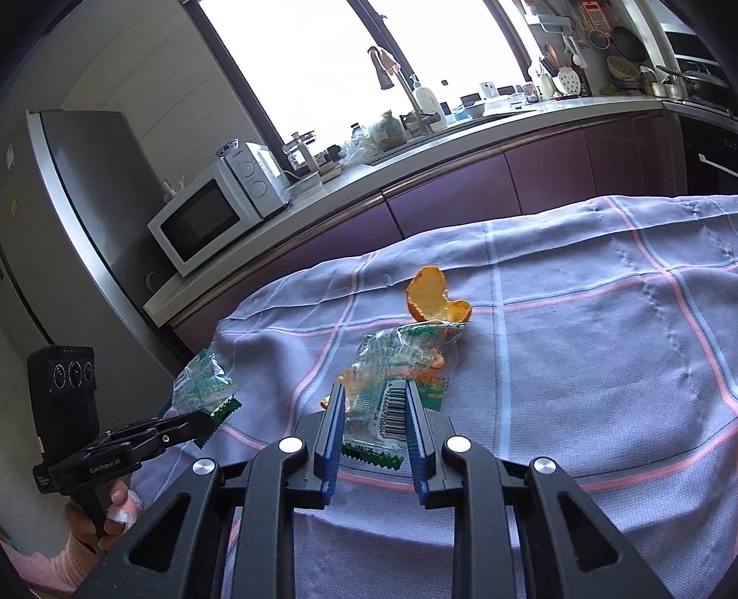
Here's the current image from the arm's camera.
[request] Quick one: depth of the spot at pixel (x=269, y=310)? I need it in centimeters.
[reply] 41.8 cm.
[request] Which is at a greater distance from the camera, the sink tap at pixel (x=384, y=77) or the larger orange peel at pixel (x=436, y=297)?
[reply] The sink tap.
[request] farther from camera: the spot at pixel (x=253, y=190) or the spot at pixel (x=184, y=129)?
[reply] The spot at pixel (x=184, y=129).
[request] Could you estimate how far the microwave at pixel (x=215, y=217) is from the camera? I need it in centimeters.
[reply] 80.4 cm.
